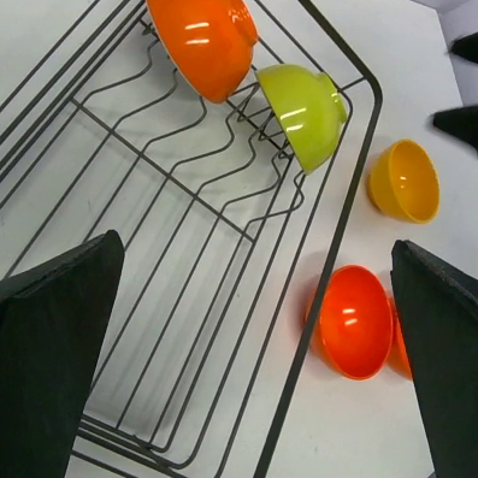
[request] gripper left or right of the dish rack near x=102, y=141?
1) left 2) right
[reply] 2)
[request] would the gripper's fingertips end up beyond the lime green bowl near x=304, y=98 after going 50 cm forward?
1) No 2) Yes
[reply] 2)
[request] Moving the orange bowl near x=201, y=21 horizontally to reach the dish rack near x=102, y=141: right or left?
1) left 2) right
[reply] 1)
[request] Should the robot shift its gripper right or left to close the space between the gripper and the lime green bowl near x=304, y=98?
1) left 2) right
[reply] 2)
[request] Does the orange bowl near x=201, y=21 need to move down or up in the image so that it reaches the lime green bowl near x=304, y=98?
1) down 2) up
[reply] 1)
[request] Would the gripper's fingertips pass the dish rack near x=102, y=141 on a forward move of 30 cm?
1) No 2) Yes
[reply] 2)
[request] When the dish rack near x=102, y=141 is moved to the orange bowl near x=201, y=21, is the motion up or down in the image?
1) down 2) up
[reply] 2)
